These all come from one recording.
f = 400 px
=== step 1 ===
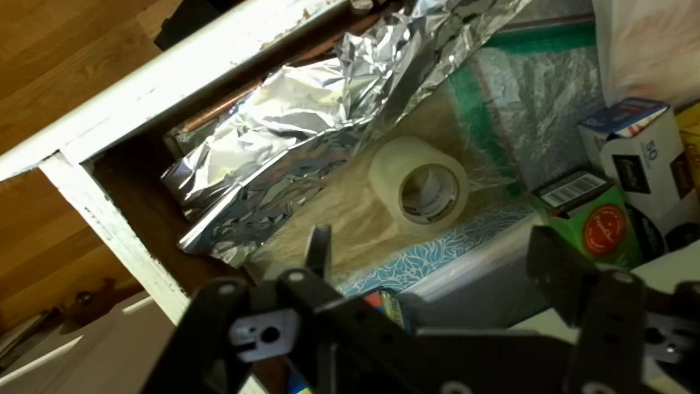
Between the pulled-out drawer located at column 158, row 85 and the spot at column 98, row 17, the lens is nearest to the pulled-out drawer located at column 158, row 85.
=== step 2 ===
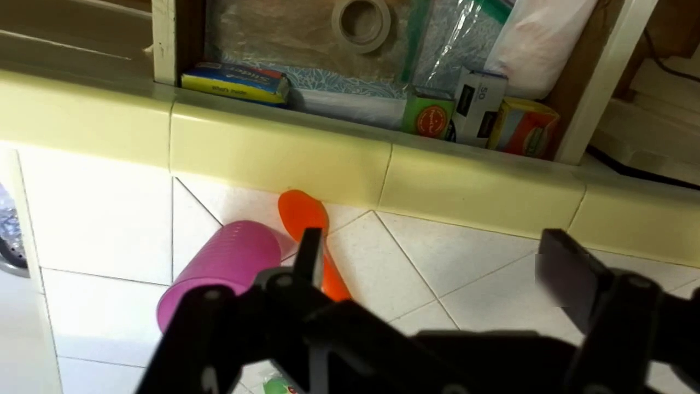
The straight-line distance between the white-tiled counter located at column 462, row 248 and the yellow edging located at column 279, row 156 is 0.167 m.
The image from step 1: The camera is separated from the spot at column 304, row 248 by 0.325 m.
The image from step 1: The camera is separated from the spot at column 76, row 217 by 1.014 m.
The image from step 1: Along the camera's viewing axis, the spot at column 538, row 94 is 0.298 m out.
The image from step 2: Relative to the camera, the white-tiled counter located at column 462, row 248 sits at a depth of 0.333 m.
